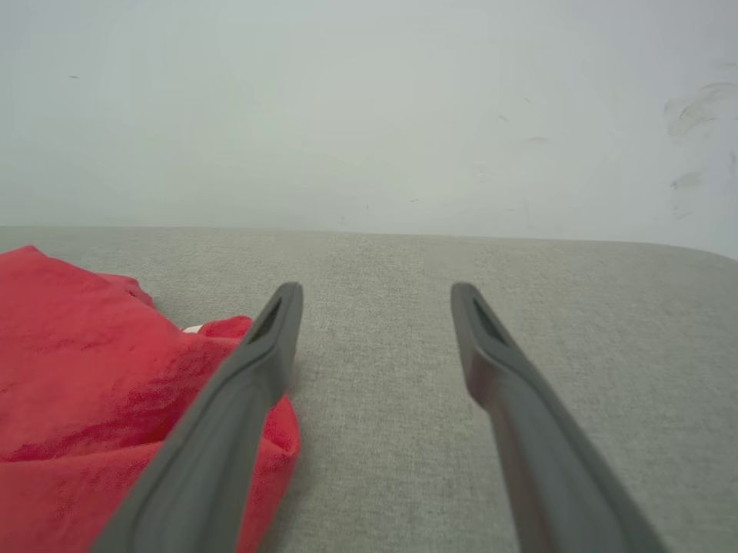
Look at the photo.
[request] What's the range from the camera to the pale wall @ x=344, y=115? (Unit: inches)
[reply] approximately 19.7 in
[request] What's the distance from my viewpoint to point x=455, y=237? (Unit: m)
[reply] approximately 0.392 m
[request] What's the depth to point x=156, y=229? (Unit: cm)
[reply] approximately 43.3 cm
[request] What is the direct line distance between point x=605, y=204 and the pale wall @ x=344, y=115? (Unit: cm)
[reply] approximately 38.4 cm
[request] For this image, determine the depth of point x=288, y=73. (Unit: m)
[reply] approximately 0.481 m
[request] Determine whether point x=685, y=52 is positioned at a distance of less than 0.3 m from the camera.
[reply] no
